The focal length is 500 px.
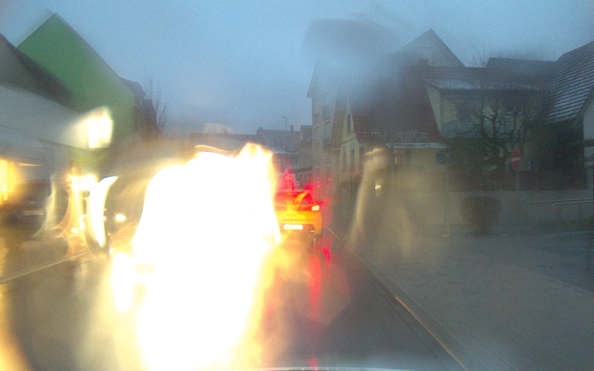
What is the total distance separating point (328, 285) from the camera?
7725 millimetres

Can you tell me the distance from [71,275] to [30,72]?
61.3ft

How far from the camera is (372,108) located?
103 feet

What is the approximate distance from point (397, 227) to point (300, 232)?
6.05 meters

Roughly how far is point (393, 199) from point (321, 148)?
3041cm

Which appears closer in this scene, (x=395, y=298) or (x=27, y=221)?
(x=395, y=298)

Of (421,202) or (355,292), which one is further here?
(421,202)

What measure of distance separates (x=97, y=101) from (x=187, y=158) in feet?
84.0

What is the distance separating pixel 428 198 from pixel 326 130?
2936 cm

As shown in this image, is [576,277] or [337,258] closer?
[576,277]

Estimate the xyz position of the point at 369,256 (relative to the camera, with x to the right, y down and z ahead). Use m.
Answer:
(1.50, 1.55, 11.04)

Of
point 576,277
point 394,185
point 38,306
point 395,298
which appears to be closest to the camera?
point 395,298

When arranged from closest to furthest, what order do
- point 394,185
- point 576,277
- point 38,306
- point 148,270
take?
point 576,277 → point 38,306 → point 148,270 → point 394,185

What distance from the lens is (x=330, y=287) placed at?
7680 mm

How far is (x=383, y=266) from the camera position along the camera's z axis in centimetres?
936

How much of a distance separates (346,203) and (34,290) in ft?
64.1

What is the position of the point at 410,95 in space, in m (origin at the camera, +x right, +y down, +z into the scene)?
(7.08, -5.39, 32.51)

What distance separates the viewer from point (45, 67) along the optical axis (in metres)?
36.5

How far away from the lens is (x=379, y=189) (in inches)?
753

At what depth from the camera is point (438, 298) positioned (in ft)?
21.9

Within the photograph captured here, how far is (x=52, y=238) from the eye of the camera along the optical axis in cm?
1187

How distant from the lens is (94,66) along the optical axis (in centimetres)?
3759

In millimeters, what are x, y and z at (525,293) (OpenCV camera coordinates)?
(3011, 1428, 6720)
